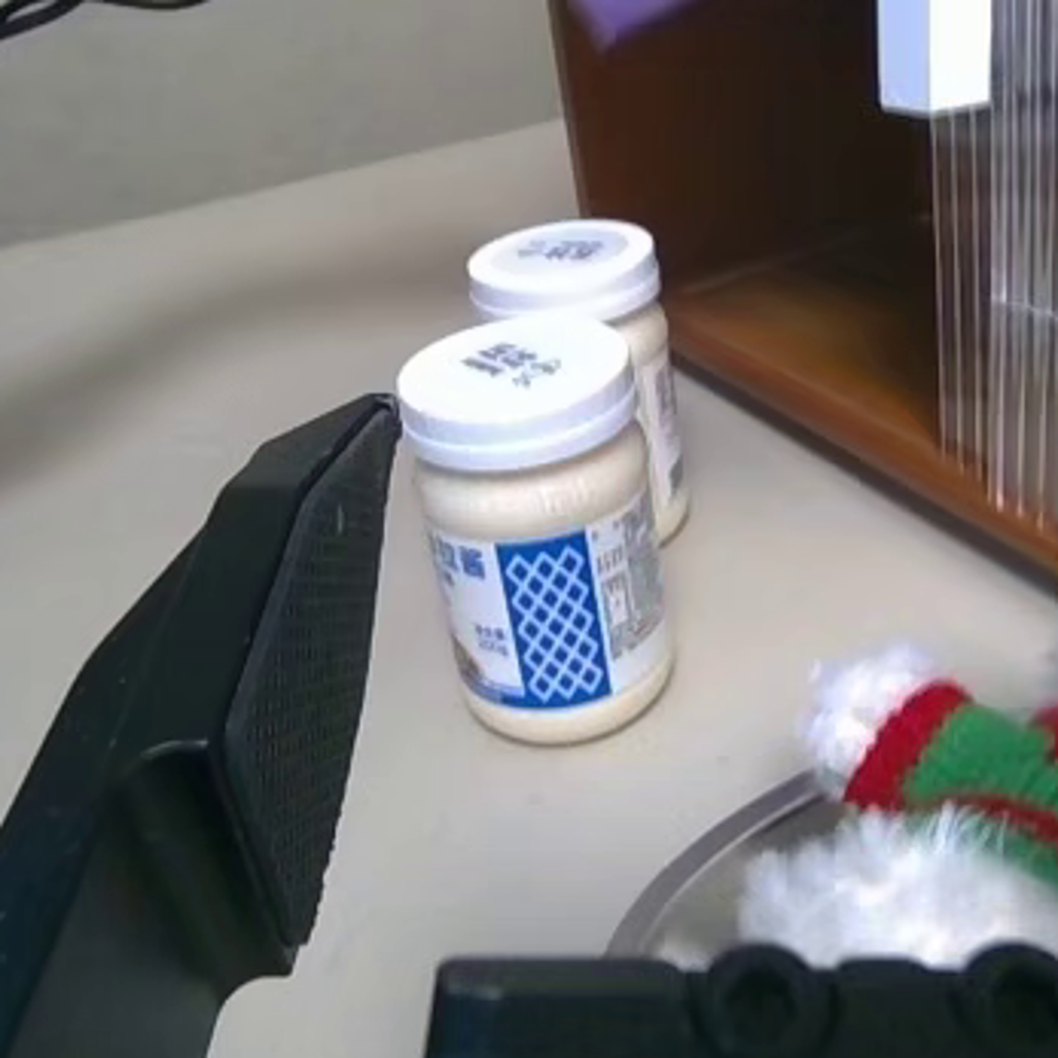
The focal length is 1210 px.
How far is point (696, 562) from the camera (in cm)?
36.7
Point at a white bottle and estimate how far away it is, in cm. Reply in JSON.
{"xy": [519, 410], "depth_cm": 27.1}
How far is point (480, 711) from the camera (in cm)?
30.9
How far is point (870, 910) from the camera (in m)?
0.180
